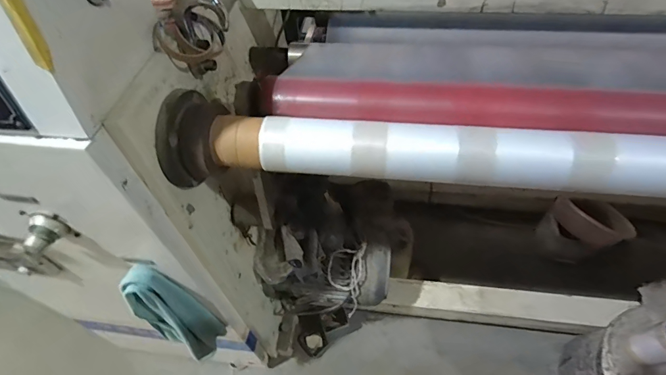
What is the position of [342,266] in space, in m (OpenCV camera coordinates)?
(0.028, 0.230, 1.089)

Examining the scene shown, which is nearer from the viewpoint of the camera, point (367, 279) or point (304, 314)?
point (367, 279)

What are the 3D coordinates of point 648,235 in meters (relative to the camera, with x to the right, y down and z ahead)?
(1.301, 0.197, 1.554)

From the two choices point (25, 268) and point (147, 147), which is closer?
point (147, 147)

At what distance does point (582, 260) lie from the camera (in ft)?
4.721

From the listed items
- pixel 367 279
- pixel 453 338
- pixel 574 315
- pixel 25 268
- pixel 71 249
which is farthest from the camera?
pixel 453 338

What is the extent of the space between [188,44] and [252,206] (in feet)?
1.360

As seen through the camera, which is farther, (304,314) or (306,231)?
(304,314)

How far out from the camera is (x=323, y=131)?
0.557 m

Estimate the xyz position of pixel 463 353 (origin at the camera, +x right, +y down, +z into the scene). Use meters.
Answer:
(0.500, 0.635, 1.440)

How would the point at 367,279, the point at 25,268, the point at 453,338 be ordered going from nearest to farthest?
the point at 25,268
the point at 367,279
the point at 453,338

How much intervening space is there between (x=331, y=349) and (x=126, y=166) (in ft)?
3.684

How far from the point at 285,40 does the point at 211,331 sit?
2.814 feet

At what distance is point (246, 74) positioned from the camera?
869mm

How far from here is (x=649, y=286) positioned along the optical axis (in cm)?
111.0

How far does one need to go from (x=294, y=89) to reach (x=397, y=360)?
1143 mm

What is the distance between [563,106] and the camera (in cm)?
58.0

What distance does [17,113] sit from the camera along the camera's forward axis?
0.437 metres

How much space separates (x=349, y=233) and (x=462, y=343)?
0.744 meters

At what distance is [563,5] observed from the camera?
2.282 ft

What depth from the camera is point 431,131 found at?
54.3 centimetres

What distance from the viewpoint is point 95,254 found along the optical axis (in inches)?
27.89

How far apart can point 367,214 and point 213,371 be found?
2.649 feet
